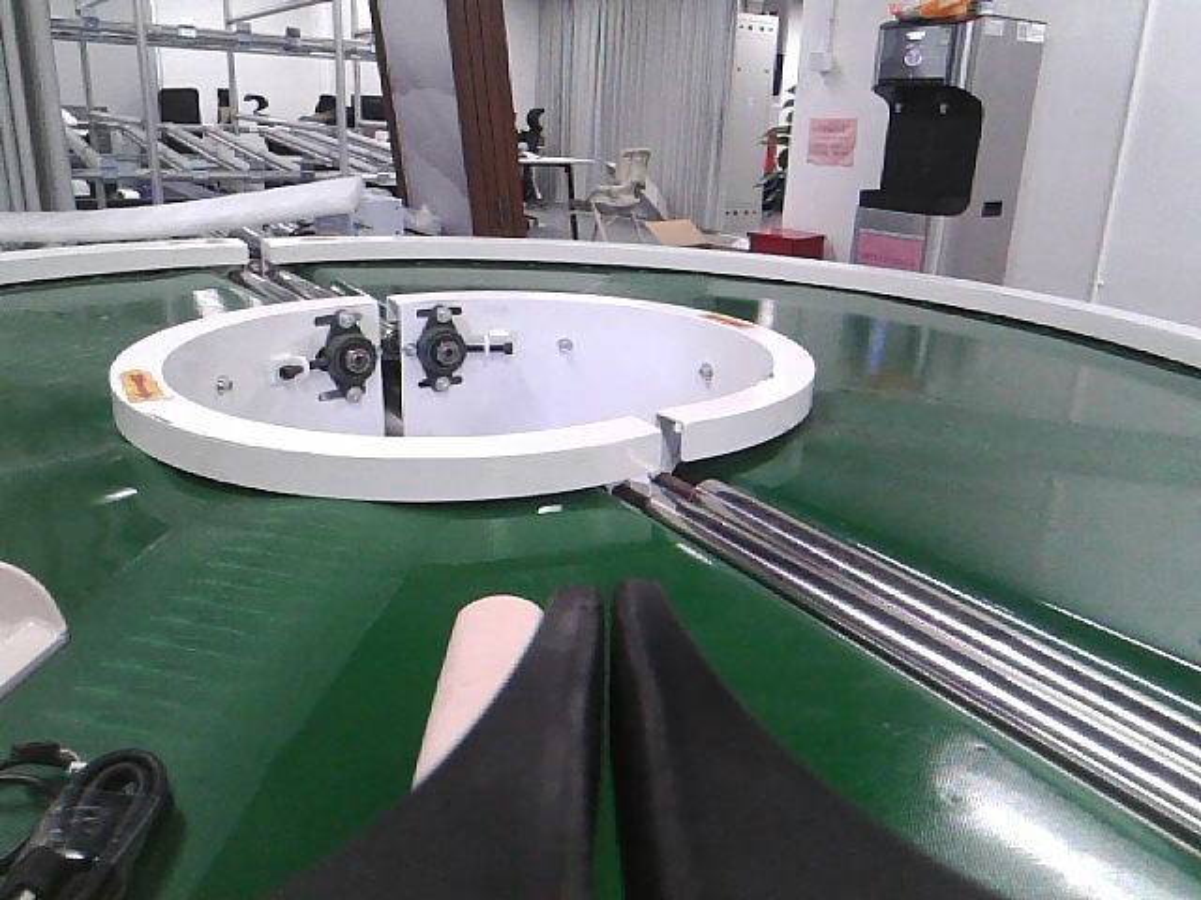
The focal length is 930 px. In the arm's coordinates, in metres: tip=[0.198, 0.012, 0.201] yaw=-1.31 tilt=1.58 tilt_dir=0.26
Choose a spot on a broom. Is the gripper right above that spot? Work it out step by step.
Broom: at (481, 679)
Where the gripper would land: (604, 649)
Error right in the picture ~ -0.036 m
Error up in the picture ~ 0.187 m (as if seen from straight overhead; perspective puts the point's pixel below the landing spot)
Picture right, in the arm's axes = (cos(yaw), sin(yaw)) = (cos(-1.31), sin(-1.31)) = (0.258, -0.966)
Picture up, in the arm's axes = (-sin(yaw), cos(yaw)) = (0.966, 0.258)
Move = error right * picture right + error up * picture up = -0.036 * (0.258, -0.966) + 0.187 * (0.966, 0.258) = (0.171, 0.083) m
Goal = tip + move = (0.198, 0.012) + (0.171, 0.083) = (0.369, 0.095) m
Length of the move = sqrt(0.171**2 + 0.083**2) = 0.190 m
Lined up (within 0.02 m)? 0.190 >= 0.02, so no
